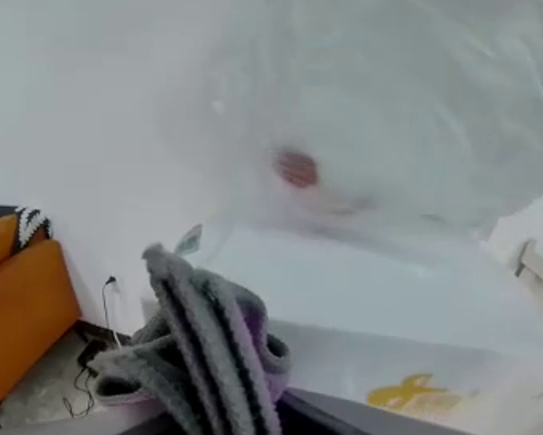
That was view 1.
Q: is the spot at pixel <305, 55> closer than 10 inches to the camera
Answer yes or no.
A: no
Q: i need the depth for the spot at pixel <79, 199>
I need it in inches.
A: 25.5 inches
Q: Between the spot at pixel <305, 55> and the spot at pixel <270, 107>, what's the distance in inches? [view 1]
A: 5.4 inches
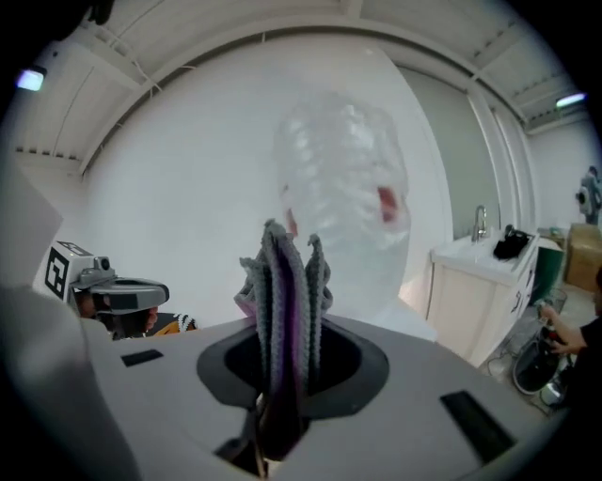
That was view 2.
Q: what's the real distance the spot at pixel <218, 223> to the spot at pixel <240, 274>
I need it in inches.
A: 11.6 inches
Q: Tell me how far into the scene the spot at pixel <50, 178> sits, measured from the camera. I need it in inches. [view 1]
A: 25.0 inches
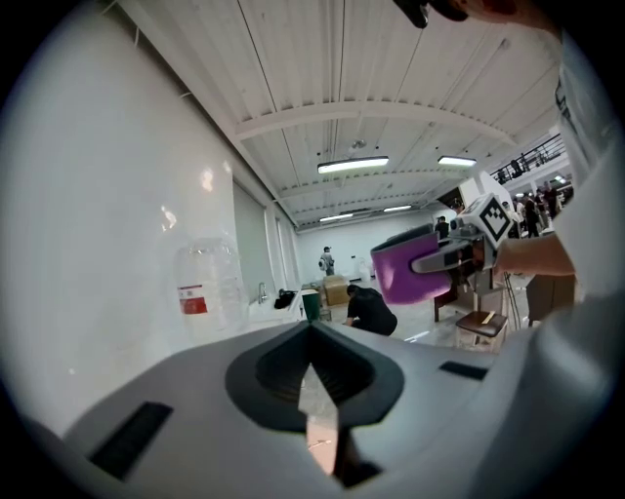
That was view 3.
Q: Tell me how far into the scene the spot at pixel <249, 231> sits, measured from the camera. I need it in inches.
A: 85.2 inches
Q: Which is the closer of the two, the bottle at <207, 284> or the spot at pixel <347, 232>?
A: the bottle at <207, 284>
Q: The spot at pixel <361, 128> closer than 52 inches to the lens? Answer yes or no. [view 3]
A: no
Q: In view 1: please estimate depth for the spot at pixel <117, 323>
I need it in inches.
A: 30.8 inches
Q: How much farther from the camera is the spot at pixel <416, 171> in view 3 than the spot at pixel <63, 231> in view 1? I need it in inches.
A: 88.3 inches
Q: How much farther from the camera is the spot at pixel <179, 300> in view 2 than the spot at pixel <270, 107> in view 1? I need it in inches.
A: 7.4 inches
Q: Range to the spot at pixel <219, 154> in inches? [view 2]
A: 25.2 inches
